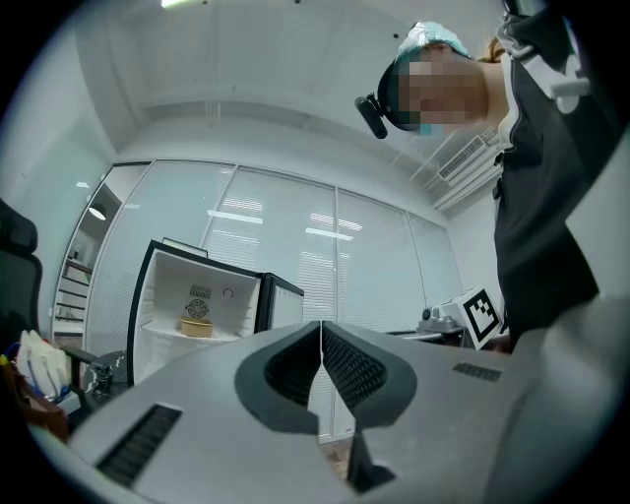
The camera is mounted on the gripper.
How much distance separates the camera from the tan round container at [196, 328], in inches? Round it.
About 15 in
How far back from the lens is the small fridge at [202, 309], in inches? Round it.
About 20 in
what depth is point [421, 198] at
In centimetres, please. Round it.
About 224 cm
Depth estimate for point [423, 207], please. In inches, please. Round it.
About 84 in
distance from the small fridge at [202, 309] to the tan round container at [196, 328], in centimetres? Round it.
About 18 cm
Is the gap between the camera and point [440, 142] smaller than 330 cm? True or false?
True
